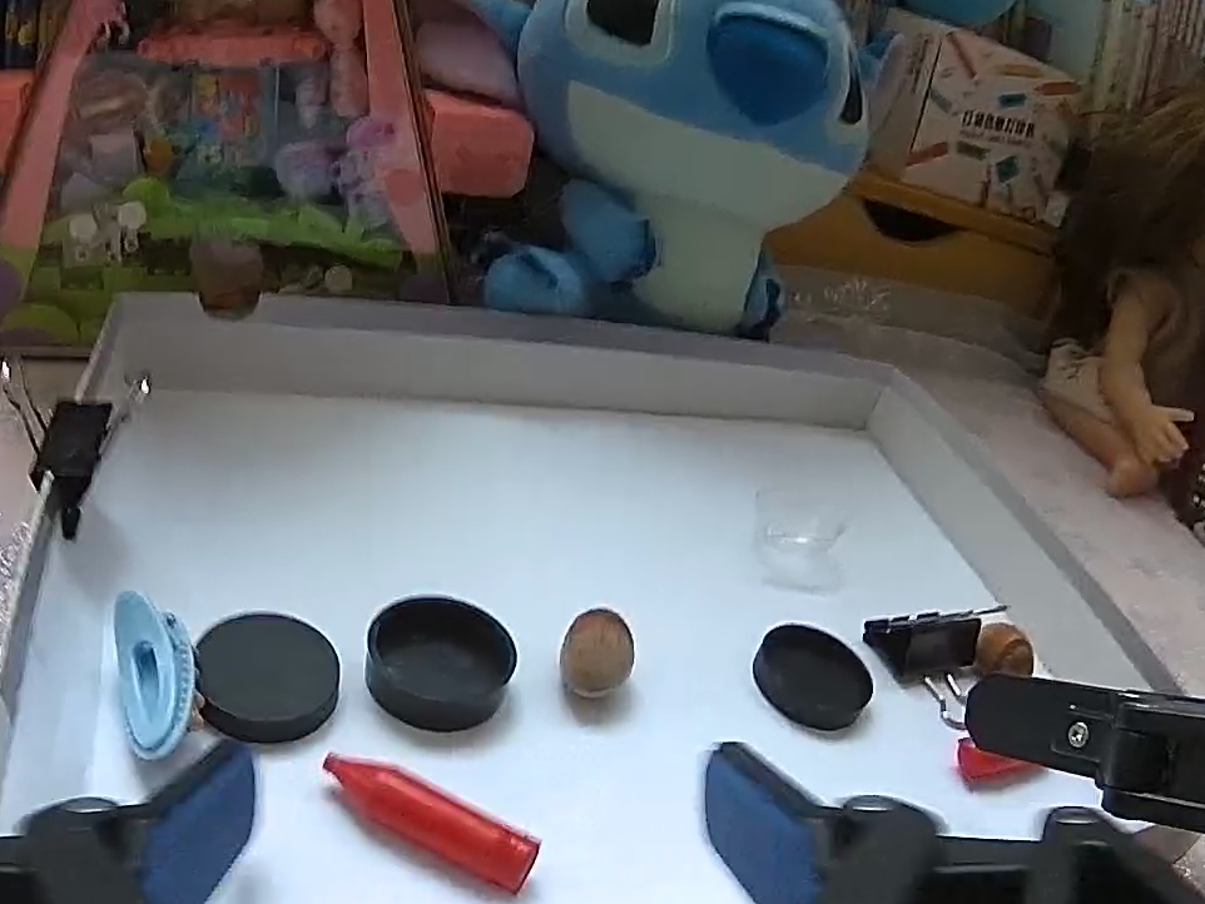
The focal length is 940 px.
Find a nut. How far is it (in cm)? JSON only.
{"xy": [596, 652], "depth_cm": 21.4}
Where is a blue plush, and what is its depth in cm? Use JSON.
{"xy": [682, 117], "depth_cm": 29.9}
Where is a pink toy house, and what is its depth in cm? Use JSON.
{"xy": [231, 55], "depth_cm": 27.6}
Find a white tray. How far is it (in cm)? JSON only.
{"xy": [492, 343], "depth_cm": 31.4}
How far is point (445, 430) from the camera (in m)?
0.305
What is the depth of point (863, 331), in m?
0.444
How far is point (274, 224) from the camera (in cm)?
30.7
